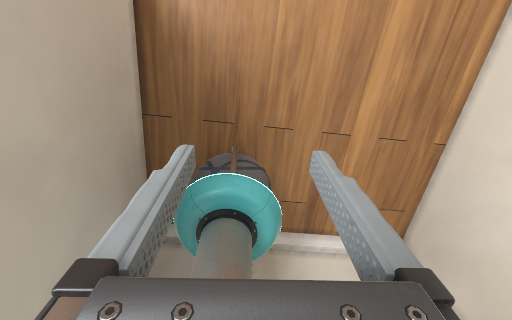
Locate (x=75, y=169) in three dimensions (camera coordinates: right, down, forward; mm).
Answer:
(-465, 24, 617)

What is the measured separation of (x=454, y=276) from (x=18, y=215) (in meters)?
1.441

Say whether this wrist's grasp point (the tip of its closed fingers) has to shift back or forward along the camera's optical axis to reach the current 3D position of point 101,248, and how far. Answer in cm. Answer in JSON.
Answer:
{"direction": "back", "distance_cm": 9.0}

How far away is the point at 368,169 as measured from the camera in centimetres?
113.1

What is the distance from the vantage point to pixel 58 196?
0.566 m

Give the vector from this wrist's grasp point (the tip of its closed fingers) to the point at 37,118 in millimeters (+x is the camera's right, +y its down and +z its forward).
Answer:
(-444, -84, 320)

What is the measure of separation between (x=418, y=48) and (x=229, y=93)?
0.753m

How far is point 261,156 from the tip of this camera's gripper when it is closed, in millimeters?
919

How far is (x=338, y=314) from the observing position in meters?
0.053

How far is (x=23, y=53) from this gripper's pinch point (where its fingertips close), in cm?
54.9

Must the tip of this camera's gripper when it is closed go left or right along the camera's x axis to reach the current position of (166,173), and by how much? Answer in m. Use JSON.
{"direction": "left", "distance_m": 0.045}

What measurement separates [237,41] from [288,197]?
0.727 metres

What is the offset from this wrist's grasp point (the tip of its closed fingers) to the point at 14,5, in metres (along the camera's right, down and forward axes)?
(-0.422, -0.270, 0.252)

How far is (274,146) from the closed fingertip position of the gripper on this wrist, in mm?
907

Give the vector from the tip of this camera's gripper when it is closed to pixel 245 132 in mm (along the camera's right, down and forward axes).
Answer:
(-44, -118, 871)

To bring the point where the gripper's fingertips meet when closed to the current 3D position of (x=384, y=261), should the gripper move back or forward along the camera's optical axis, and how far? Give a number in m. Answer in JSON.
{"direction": "back", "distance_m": 0.087}

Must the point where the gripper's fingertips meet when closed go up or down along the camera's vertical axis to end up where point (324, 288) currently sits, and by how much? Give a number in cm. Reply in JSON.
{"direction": "down", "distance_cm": 3.2}

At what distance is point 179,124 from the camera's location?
101.6cm

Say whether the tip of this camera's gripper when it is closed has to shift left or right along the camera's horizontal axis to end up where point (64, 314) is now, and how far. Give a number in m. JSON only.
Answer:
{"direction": "left", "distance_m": 0.044}

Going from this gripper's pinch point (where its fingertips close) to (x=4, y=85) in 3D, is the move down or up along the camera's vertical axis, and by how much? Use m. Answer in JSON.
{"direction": "up", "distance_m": 0.128}
